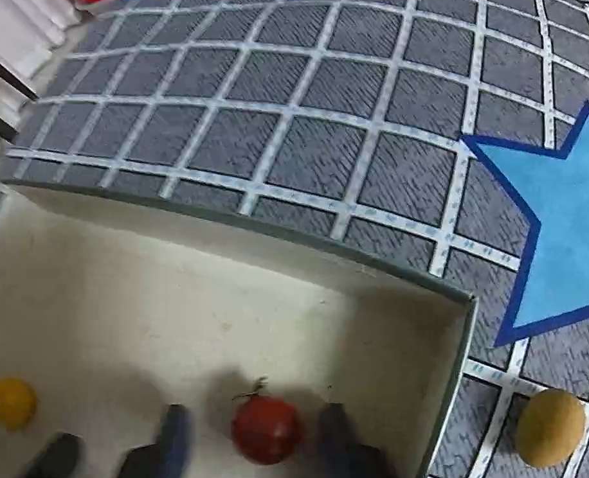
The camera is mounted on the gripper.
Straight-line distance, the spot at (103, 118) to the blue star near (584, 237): 24.5 cm.
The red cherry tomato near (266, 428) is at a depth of 10.7 cm.
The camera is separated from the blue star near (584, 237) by 13.1 cm.
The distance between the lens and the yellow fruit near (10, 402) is 12.6 cm.
